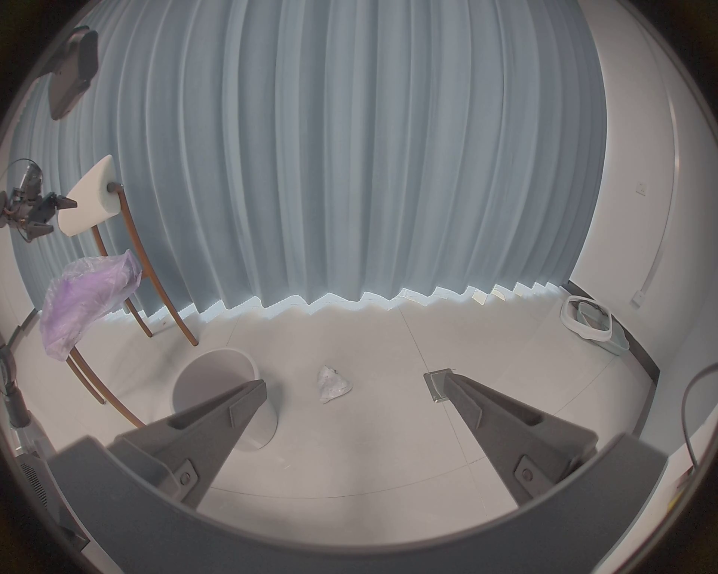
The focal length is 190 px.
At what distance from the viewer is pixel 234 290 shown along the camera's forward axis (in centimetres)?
82.5

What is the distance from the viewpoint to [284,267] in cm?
85.7

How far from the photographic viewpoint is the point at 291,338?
76.4cm

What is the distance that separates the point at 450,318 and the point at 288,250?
32.66 inches

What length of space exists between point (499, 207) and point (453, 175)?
29.9cm

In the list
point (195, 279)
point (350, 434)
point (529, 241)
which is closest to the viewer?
point (350, 434)

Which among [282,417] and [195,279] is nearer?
[282,417]

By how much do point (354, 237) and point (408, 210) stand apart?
24.2 centimetres

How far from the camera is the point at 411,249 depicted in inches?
33.84

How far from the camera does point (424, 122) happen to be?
547mm

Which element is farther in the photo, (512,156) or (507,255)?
(507,255)

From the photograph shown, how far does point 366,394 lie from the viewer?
0.58 meters

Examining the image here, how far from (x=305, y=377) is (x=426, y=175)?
892 millimetres

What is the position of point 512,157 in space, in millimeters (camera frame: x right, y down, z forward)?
(691, -584, 598)

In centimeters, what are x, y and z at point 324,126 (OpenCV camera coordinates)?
(-11.9, -59.1, 56.7)

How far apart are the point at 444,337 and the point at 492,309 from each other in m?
0.41

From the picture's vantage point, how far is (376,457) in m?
0.41

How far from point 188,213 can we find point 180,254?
185 mm

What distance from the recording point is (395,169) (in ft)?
2.11

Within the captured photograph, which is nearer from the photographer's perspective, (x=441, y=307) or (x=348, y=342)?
(x=348, y=342)

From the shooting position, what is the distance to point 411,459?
0.40 meters

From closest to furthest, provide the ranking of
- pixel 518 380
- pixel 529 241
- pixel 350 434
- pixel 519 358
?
pixel 350 434
pixel 518 380
pixel 519 358
pixel 529 241

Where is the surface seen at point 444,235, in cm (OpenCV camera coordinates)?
(38.7, -23.5, 78.8)
